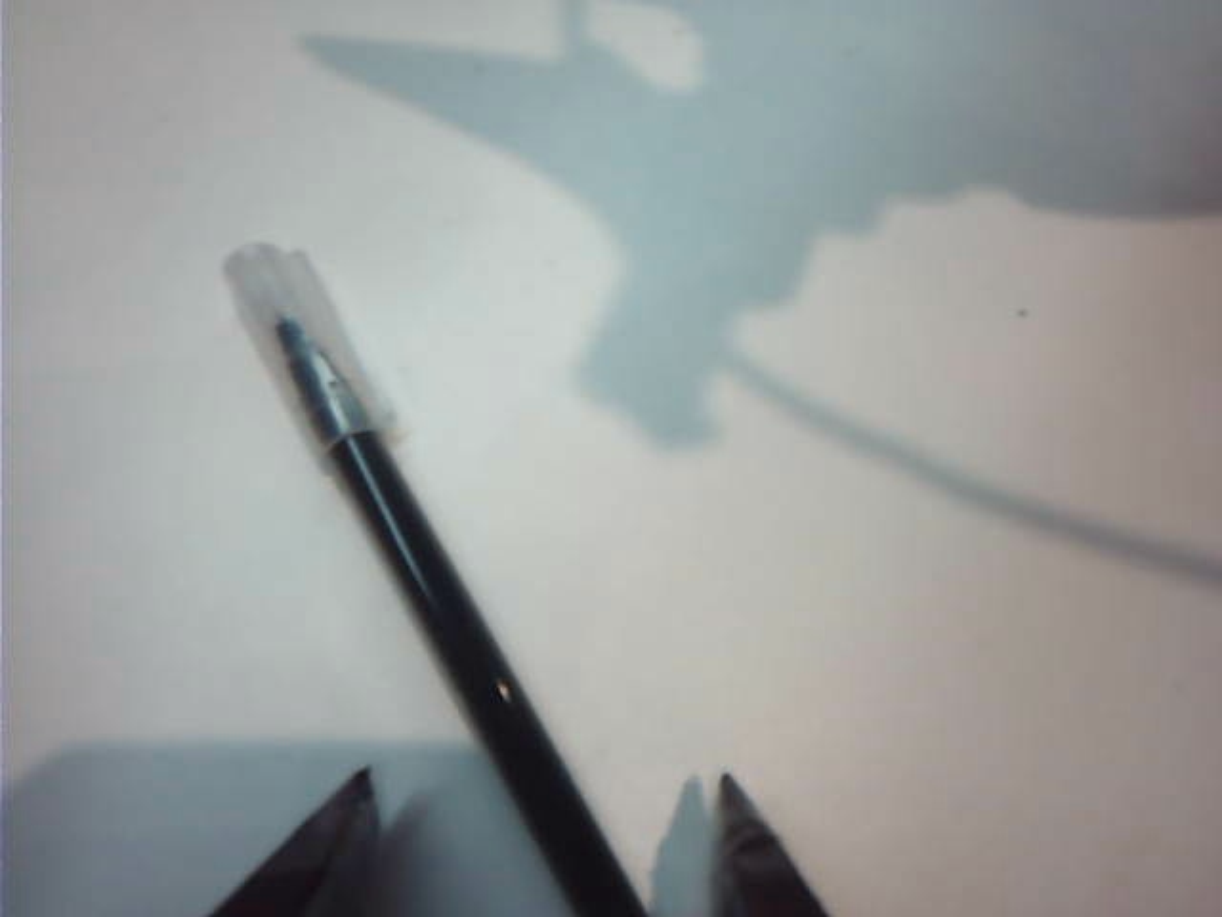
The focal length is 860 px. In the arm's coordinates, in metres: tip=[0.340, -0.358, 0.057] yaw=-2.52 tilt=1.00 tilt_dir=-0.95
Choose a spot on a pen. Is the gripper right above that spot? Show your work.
Pen: pixel (291, 316)
Spot straight below the gripper: (551, 821)
Gap right in the picture ≈ -0.045 m
Gap up in the picture ≈ 0.073 m
Picture right, in the arm's axes = (cos(yaw), sin(yaw)) = (cos(-2.52), sin(-2.52)) = (-0.813, -0.582)
Picture up, in the arm's axes = (-sin(yaw), cos(yaw)) = (0.582, -0.813)
Move = gap right × picture right + gap up × picture up = -0.045 × (-0.813, -0.582) + 0.073 × (0.582, -0.813) = (0.079, -0.033) m
New position = tip + move = (0.340, -0.358) + (0.079, -0.033) = (0.419, -0.391) m
Length of the move = √(0.079² + (-0.033)²) = 0.086 m
Lined up (within 0.02 m)? 0.086 ≥ 0.02, so no
